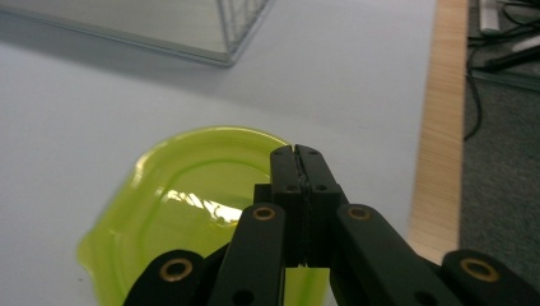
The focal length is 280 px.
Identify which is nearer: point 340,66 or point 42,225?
point 42,225

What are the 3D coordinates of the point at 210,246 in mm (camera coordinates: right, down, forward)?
(-37, 60, 176)

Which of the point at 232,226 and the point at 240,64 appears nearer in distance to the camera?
the point at 232,226

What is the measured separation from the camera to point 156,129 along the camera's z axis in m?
0.227

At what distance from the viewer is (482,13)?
4.037ft

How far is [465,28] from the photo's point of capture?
29.9 cm

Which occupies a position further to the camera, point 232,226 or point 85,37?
point 85,37

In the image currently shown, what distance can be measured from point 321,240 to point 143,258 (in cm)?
14.1

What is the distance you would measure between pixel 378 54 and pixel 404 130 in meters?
0.089

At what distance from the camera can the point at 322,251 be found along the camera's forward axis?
78 millimetres

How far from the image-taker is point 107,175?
0.679 ft

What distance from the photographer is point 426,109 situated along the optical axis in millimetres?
246

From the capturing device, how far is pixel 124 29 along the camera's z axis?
0.272 m

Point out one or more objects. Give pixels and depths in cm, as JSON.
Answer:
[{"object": "translucent lime-green plastic lid", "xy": [190, 211], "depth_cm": 18.6}]

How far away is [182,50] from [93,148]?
0.118 meters

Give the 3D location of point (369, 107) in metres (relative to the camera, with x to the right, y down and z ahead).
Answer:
(0.084, -0.038, 0.232)

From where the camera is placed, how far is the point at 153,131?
0.226 m

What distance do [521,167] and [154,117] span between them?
1.203 meters
